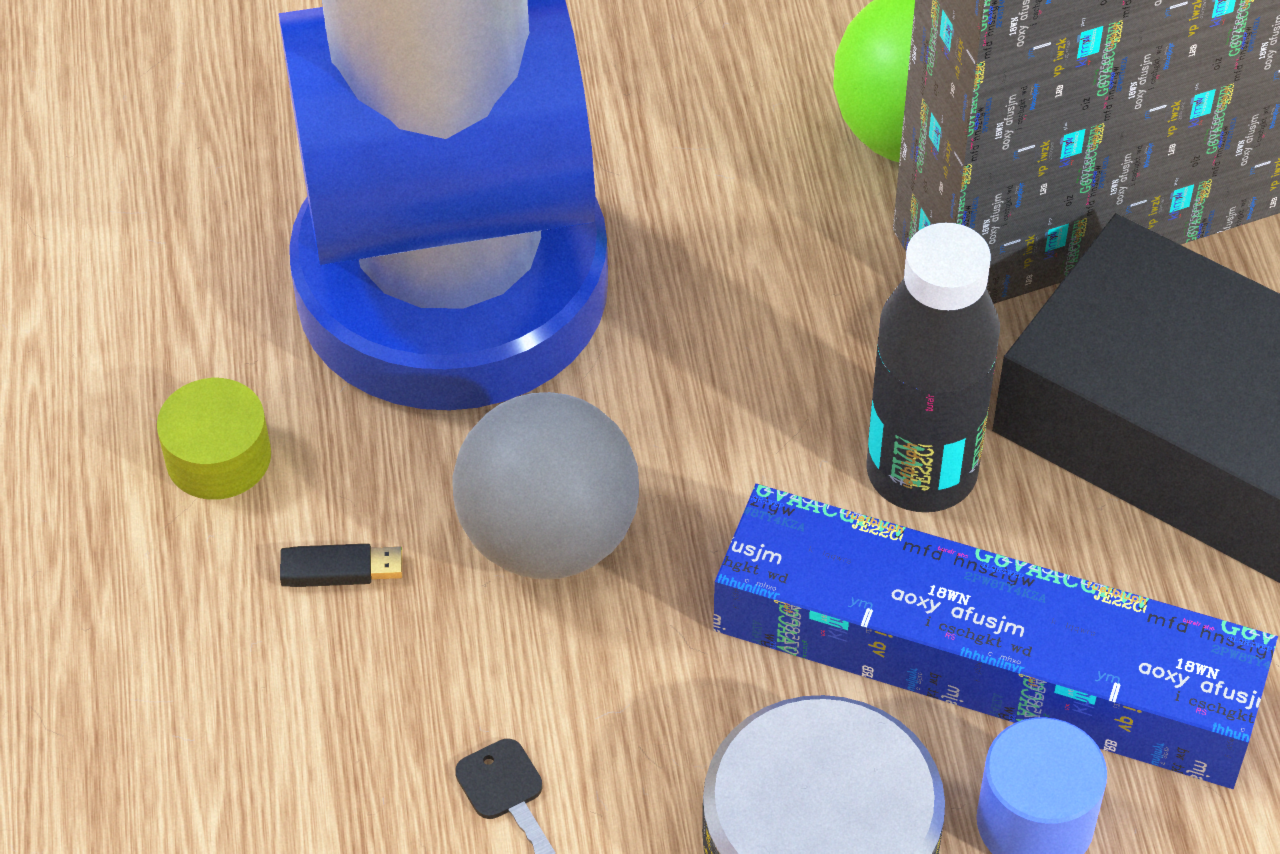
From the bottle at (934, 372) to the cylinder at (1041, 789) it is 15.7 cm.
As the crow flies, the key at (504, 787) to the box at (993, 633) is 18.7 cm.
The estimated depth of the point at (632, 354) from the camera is 116.2 cm.
